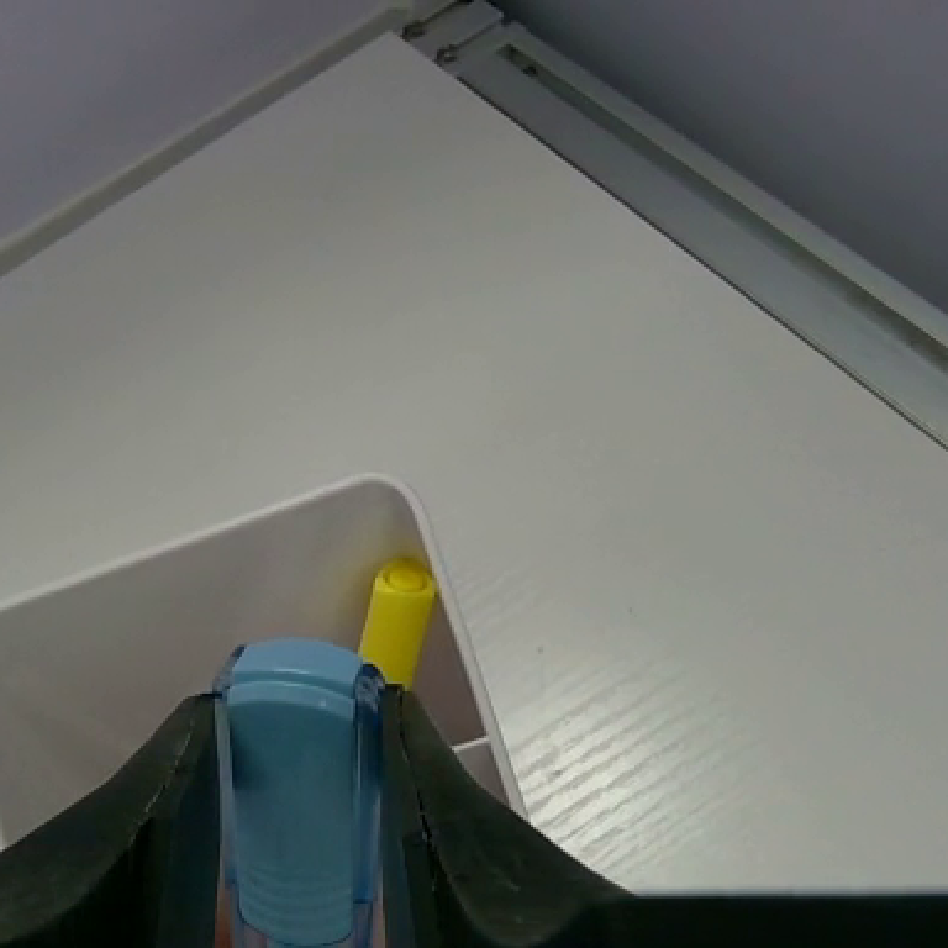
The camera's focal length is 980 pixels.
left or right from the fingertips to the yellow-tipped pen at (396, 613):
right
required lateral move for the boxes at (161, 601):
left
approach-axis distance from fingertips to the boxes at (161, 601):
1.6 inches
